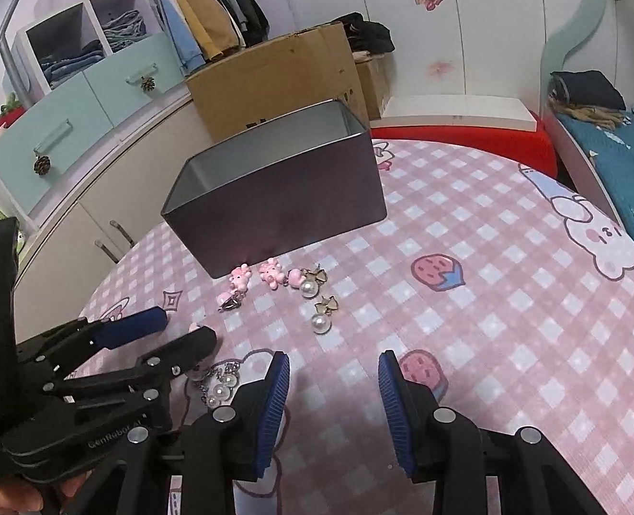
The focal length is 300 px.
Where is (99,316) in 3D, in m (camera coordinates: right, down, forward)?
(-0.236, 0.056, 0.252)

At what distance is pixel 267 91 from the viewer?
0.73 m

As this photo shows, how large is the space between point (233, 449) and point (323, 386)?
0.262ft

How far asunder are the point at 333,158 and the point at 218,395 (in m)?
0.15

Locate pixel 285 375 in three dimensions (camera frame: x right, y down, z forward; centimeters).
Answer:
(-1.3, 4.7, 11.2)

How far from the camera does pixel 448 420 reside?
6.7cm

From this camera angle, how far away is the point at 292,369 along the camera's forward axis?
0.492 feet

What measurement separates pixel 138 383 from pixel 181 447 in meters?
0.06

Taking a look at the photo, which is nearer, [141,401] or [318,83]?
[141,401]

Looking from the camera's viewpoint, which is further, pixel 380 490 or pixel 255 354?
pixel 255 354

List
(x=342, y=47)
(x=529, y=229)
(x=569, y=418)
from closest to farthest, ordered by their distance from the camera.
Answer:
(x=569, y=418) < (x=529, y=229) < (x=342, y=47)

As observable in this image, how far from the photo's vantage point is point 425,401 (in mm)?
80

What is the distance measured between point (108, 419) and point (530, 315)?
0.20 m

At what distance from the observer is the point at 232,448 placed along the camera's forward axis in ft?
0.21

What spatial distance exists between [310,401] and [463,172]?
0.21m

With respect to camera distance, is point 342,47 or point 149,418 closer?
point 149,418

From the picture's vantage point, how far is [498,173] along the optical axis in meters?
0.20

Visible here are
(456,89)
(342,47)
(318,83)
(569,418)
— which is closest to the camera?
(569,418)

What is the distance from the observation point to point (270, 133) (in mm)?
240

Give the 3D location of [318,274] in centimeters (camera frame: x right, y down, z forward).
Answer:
(0.1, 1.0, 18.4)

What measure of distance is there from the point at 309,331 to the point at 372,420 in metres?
0.06

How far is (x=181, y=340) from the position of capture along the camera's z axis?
149mm

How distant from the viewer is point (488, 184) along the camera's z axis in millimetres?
201
